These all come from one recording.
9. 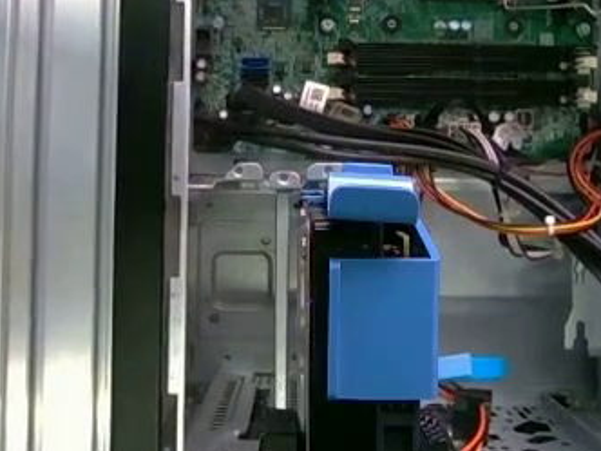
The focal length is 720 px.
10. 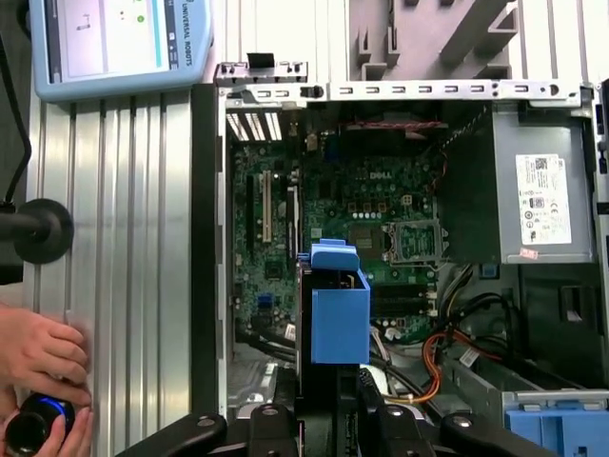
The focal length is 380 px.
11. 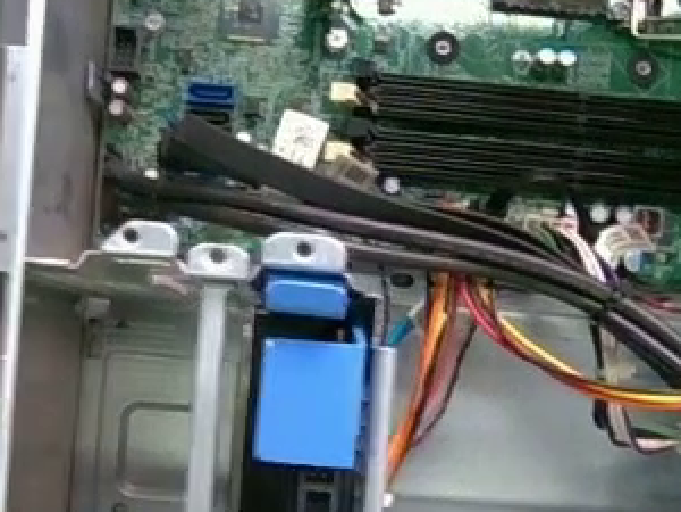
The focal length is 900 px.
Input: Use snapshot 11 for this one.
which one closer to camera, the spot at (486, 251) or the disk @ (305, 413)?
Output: the disk @ (305, 413)
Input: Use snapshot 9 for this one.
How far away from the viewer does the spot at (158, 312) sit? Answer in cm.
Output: approx. 27.5 centimetres
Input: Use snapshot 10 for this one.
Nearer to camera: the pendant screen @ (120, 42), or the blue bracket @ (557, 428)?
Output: the blue bracket
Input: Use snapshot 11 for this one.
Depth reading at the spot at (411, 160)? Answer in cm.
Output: approx. 32.9 centimetres
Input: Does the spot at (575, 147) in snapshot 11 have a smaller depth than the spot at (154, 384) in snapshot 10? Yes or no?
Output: yes
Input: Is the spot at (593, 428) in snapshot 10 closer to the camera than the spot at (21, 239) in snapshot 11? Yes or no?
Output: no
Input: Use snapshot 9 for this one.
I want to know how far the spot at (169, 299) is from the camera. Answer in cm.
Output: approx. 28.0 centimetres
